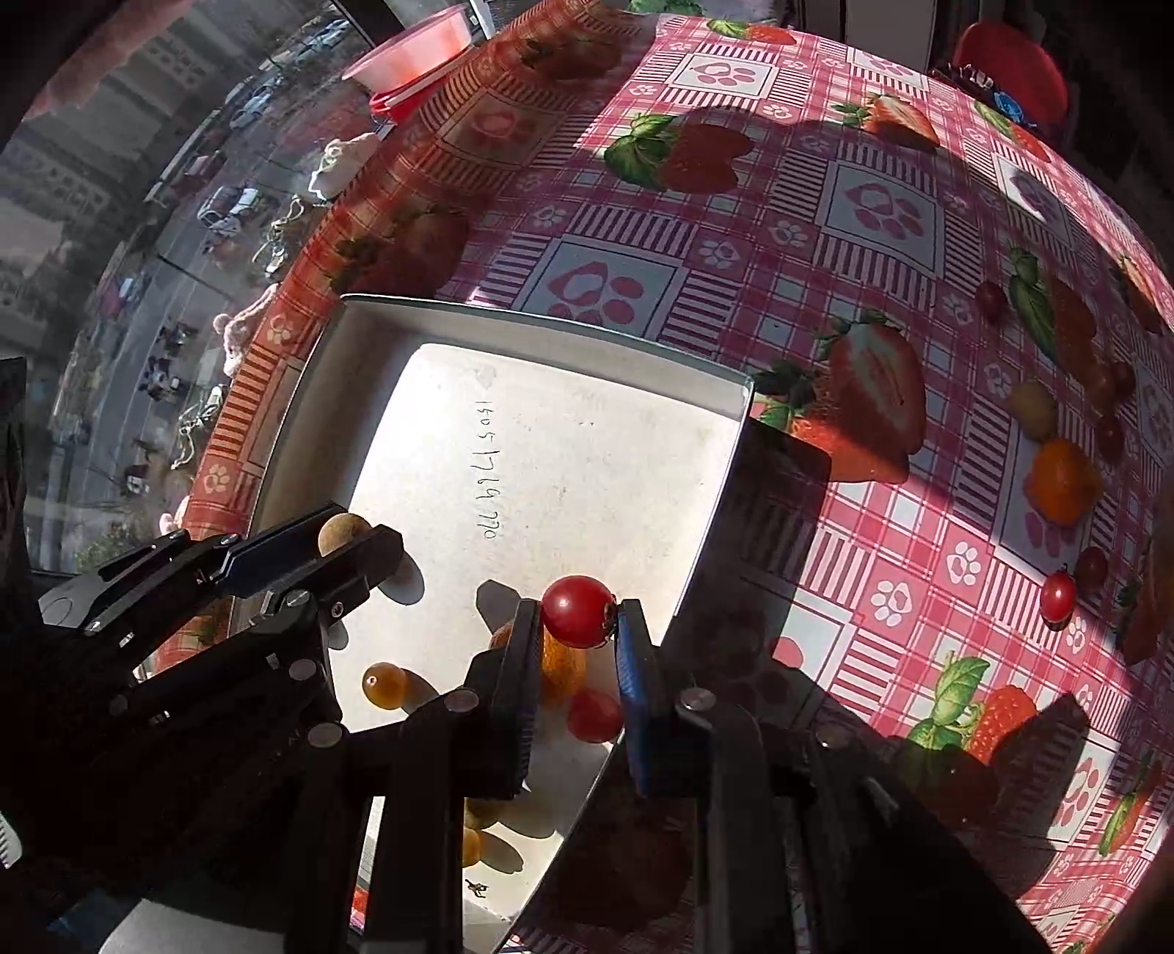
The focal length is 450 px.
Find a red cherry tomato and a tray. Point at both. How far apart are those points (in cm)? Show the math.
Red cherry tomato: at (577, 604), depth ≈ 11.4 cm
Tray: at (601, 439), depth ≈ 18.5 cm
Offset in the image plane ≈ 5.3 cm
Depth offset = 18.5 - 11.4 = 7.1 cm
Total distance = sqrt(offset in the image plane^2 + depth offset^2) = sqrt(5.3^2 + 7.1^2) = 8.9 cm
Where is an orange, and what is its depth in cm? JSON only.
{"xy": [564, 667], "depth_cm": 15.0}
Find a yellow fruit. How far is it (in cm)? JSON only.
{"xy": [385, 684], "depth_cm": 17.7}
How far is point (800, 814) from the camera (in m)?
0.058
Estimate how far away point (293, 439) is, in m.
0.205
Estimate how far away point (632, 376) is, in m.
0.178
